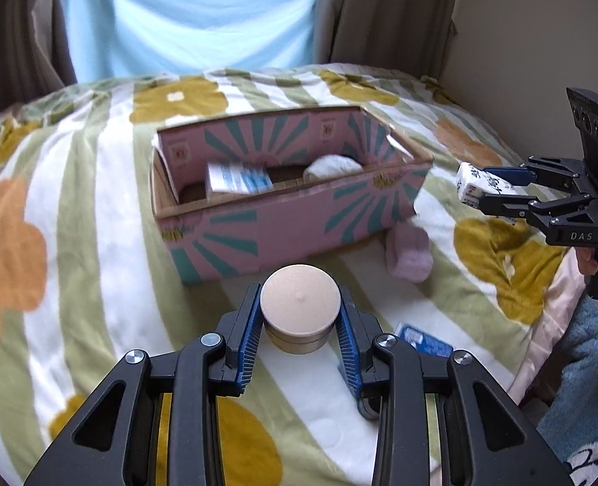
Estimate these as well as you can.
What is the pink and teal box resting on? A bed with a flowery, striped cover
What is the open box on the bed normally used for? It is normally used for storing or carrying things.
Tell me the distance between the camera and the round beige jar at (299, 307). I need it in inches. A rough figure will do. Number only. 4
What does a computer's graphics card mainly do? It mainly produces the images shown on the screen.
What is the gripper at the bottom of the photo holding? A round beige container
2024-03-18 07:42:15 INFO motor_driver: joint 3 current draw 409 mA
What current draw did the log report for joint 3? The log reported a current draw of 409 mA for joint 3.
